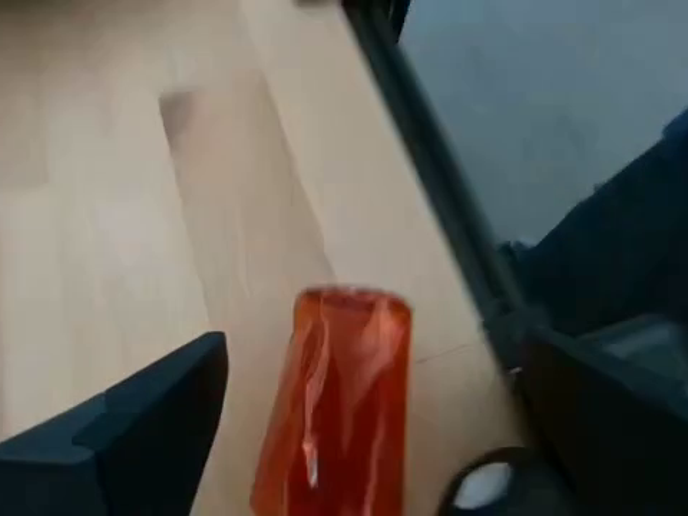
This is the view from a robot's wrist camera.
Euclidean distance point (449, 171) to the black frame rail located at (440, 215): 0.8 inches
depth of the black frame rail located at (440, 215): 6.8 inches
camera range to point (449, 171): 7.0 inches
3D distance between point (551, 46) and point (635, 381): 46.2 inches
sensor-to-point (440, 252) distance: 6.6 inches
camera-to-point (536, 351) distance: 4.0 inches
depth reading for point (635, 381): 3.0 inches
